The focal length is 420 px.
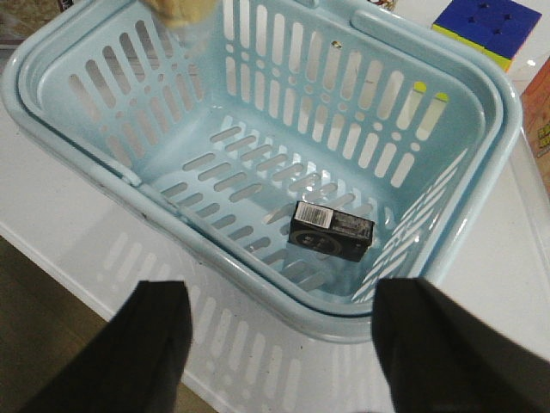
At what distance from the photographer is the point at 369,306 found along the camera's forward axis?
219mm

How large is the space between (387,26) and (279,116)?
0.173m

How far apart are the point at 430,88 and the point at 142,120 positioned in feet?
0.876

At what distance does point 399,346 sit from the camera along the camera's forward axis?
0.091 meters

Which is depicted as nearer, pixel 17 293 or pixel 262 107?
pixel 262 107

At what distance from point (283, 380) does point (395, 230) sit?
0.564ft

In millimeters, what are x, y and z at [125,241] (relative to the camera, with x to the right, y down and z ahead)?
(-150, 46, 434)

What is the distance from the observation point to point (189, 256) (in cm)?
42.7

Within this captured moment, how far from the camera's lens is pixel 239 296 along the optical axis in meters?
0.409

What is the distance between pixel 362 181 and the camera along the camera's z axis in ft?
1.486

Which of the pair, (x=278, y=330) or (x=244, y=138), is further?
(x=244, y=138)

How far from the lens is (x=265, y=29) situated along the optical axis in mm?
386

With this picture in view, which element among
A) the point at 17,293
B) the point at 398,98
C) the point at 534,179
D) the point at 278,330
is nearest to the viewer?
the point at 398,98

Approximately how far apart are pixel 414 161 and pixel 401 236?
8.2cm

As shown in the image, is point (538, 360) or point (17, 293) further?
point (17, 293)

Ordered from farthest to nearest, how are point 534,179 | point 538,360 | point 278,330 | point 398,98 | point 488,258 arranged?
point 534,179
point 488,258
point 278,330
point 398,98
point 538,360

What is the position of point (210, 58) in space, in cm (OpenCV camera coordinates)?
(-6.5, -14.4, 44.6)

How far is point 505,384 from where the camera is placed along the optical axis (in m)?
0.069

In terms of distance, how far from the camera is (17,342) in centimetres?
116.5

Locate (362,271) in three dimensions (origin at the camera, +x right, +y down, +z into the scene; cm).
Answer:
(8.7, 7.3, 41.2)

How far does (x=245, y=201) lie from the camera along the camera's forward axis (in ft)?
1.466

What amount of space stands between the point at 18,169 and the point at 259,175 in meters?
0.267

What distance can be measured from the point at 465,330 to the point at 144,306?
0.070m
